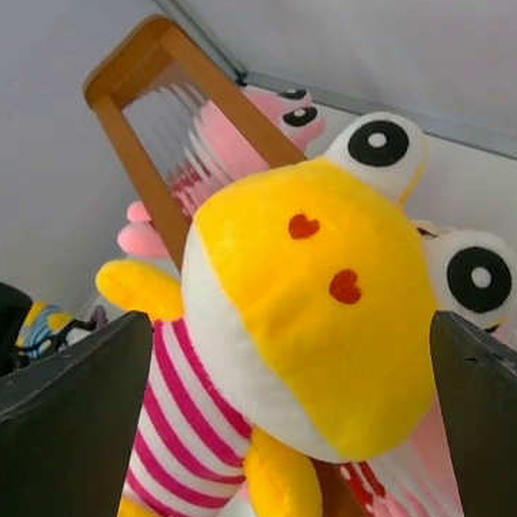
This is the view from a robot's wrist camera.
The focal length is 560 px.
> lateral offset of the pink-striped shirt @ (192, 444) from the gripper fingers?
Left: 3.9 cm
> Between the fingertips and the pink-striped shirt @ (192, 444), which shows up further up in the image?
The fingertips
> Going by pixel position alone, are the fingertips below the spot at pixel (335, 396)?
No
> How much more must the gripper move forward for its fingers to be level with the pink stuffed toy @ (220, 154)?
27.6 cm
